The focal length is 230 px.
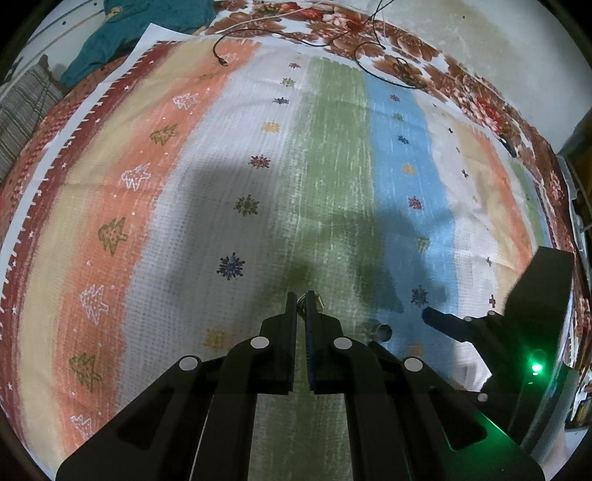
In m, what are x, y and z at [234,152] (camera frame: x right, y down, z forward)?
(-0.070, -0.098, 0.222)

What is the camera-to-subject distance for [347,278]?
198 mm

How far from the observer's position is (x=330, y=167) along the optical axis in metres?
0.243

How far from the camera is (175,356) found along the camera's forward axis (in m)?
0.143

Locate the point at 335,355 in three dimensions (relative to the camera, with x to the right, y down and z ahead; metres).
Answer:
(0.012, 0.038, 0.071)

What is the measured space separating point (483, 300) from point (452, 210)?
0.131 meters

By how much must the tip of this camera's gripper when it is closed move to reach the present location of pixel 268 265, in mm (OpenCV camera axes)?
(-25, -17, 55)

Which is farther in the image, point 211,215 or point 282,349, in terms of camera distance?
point 211,215

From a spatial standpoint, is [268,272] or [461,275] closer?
[268,272]

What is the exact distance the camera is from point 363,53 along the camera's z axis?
40.6 cm

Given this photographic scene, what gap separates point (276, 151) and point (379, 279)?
0.171 meters

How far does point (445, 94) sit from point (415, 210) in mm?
497

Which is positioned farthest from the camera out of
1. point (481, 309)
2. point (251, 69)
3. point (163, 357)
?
point (251, 69)

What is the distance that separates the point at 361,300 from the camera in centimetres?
19.4

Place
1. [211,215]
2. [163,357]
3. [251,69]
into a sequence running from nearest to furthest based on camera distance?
[163,357] < [211,215] < [251,69]

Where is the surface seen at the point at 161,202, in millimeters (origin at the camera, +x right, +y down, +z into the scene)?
(-131, -40, 185)

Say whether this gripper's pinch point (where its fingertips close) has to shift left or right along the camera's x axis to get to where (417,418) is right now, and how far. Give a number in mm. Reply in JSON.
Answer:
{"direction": "right", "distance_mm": 31}

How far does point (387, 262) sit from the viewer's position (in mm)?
214

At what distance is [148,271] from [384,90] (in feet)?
1.563

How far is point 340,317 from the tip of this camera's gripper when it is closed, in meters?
0.069

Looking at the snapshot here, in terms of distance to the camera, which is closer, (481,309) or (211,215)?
(211,215)

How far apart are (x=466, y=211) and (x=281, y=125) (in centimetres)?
28.5

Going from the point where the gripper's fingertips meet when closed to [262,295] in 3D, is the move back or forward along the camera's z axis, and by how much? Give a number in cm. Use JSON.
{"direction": "forward", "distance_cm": 4.5}

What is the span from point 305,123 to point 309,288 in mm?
204

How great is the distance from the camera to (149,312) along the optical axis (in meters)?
0.150

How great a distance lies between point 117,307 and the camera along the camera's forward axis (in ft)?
0.472

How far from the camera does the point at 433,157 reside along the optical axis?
299 millimetres
